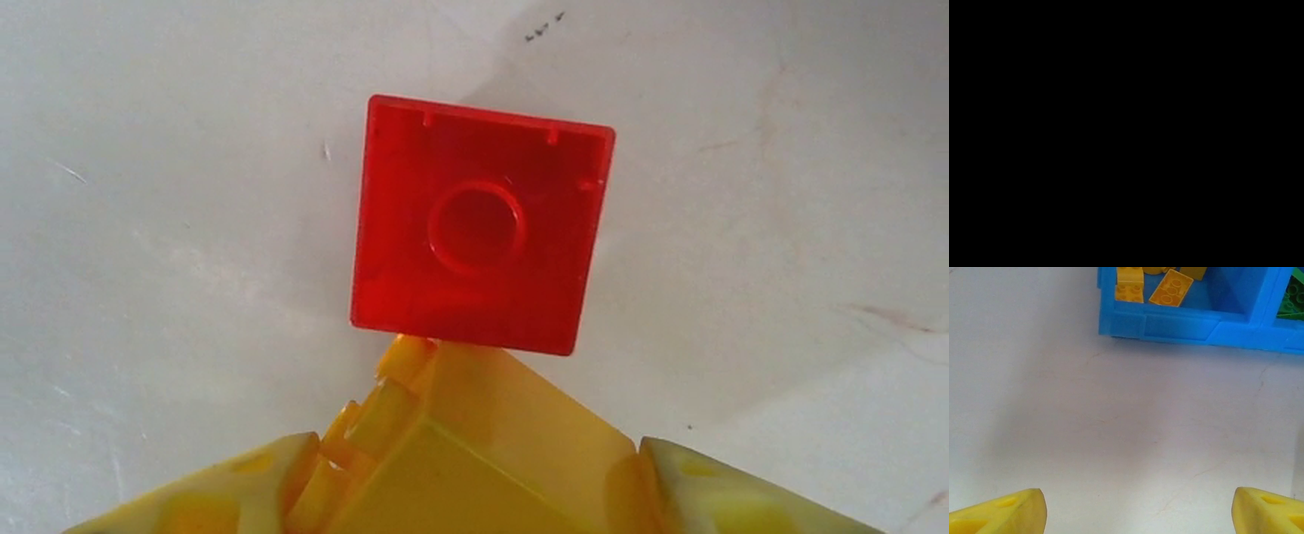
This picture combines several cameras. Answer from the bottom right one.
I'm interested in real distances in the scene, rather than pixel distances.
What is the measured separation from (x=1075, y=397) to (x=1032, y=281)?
0.164 metres

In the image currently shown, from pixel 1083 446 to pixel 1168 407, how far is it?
0.089 metres

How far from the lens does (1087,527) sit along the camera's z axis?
0.646ft

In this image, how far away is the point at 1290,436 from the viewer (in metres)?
0.258

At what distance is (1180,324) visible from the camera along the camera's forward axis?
0.245 m

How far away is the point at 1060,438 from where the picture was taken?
0.742 ft

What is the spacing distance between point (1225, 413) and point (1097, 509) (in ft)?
0.499

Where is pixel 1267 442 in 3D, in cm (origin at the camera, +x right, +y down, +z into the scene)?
(13.9, 4.1, 25.1)

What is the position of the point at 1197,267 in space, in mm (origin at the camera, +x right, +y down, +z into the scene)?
(90, -168, 330)

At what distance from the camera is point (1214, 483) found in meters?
0.225

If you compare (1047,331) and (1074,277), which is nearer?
(1047,331)

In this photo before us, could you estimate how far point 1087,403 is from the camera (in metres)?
0.245

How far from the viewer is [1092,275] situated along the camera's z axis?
329mm

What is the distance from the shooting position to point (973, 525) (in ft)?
0.240

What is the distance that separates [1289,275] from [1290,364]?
0.389ft

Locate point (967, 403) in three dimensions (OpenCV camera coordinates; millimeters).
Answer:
(-138, 2, 231)

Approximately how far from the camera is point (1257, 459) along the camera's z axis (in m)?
0.241

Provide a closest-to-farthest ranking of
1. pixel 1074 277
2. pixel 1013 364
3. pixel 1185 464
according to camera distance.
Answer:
pixel 1185 464 < pixel 1013 364 < pixel 1074 277

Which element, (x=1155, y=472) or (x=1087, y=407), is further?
(x=1087, y=407)

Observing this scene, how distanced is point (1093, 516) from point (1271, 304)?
0.779 feet

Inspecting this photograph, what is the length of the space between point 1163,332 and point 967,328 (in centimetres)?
19.7

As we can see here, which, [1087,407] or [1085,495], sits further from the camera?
[1087,407]

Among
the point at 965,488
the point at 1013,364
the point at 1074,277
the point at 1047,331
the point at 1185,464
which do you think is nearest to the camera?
the point at 965,488
